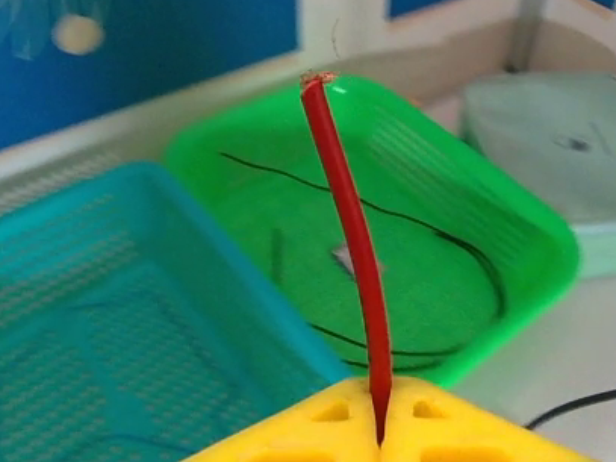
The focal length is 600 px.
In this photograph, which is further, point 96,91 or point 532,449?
point 96,91

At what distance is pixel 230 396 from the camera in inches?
20.65

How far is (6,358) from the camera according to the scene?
0.56 m

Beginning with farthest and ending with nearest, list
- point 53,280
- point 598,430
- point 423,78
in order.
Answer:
1. point 423,78
2. point 53,280
3. point 598,430

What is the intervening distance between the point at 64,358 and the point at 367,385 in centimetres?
52.3

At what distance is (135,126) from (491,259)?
0.39 m

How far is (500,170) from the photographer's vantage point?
1.865 feet

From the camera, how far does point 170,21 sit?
567 millimetres

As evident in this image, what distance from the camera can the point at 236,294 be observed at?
0.50 meters

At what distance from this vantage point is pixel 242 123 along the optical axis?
0.65 metres

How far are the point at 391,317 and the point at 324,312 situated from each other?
0.210 ft

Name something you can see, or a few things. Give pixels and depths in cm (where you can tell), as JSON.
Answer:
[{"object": "red cable", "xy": [350, 223]}, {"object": "pale green box", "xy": [592, 164], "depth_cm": 59.8}]

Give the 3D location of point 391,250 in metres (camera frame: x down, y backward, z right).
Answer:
(0.020, -0.629, 0.089)

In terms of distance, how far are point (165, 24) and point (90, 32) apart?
0.226ft

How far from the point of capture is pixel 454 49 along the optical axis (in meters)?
0.83

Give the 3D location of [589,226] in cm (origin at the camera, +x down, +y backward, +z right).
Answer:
(-0.4, -53.4, 26.4)

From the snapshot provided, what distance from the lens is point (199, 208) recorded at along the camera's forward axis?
53.3 centimetres

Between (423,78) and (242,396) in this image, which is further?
(423,78)
